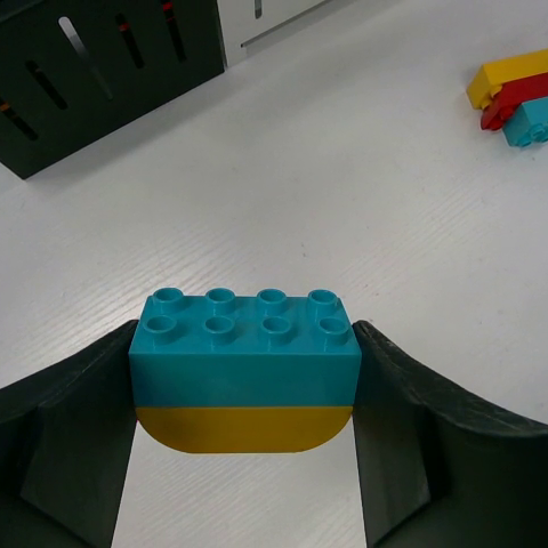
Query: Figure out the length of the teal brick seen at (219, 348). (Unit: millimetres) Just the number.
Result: 62
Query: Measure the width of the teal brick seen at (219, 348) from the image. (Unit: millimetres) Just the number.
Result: 34
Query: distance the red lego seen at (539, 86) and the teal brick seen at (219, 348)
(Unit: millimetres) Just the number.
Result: 337
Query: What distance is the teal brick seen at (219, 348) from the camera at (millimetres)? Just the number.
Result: 119
